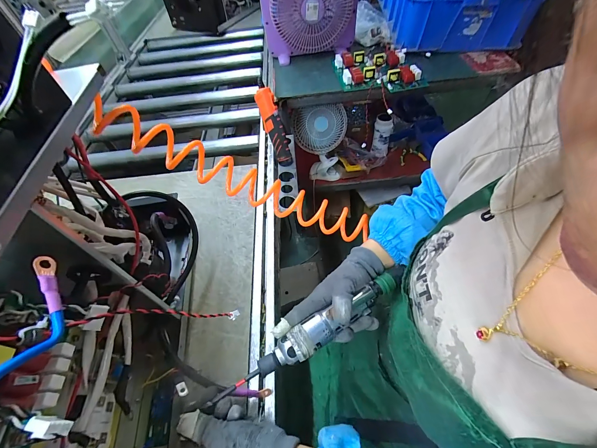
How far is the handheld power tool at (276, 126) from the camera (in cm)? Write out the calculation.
Edge pixels: (260, 88), (288, 166)
Actual span across the view ≈ 21.5 cm
Span in pixels = √((288 - 260)² + (166 - 88)²) = 83 px
Focal length ≈ 270 px
Depth = focal length · actual span / span in pixels = 270 · 21.5 / 83 = 69.9 cm
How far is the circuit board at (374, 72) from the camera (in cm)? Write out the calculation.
Edge pixels: (338, 76), (421, 69)
Actual span across the view ≈ 26.9 cm
Span in pixels = √((421 - 338)² + (76 - 69)²) = 83 px
Depth = focal length · actual span / span in pixels = 270 · 26.9 / 83 = 87.5 cm
